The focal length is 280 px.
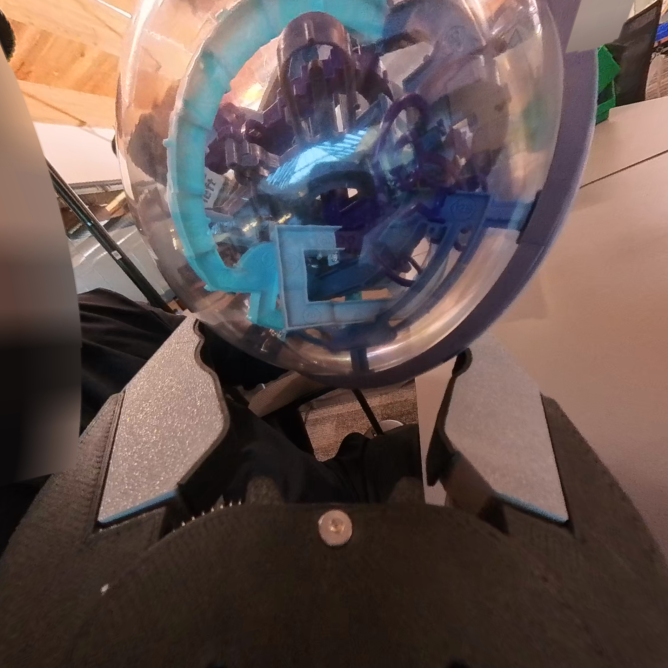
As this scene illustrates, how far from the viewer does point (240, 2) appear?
0.072 meters

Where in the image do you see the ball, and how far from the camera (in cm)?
(325, 179), 8.1 cm

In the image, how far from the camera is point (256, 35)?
7.3 cm

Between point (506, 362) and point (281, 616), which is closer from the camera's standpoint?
point (281, 616)

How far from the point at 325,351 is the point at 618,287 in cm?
36.2

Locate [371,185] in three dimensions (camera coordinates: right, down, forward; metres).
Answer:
(0.010, -0.042, 0.080)

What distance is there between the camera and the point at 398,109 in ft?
0.247

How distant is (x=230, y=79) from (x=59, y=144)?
5035 mm

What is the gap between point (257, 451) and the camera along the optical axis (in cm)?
33.0

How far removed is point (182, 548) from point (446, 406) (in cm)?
6.7

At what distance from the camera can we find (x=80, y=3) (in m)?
2.550

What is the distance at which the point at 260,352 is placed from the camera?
0.108 meters

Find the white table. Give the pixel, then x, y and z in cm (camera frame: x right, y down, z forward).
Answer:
(616, 251), at (34.2, -9.9, 34.2)

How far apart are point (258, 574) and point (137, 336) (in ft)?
1.299

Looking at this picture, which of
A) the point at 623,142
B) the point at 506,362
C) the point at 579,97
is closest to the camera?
the point at 579,97

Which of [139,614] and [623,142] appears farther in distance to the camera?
[623,142]

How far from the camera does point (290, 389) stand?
55.8 centimetres

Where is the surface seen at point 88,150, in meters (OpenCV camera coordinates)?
(-3.133, -2.338, 3.594)

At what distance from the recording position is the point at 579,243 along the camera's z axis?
15.50 inches
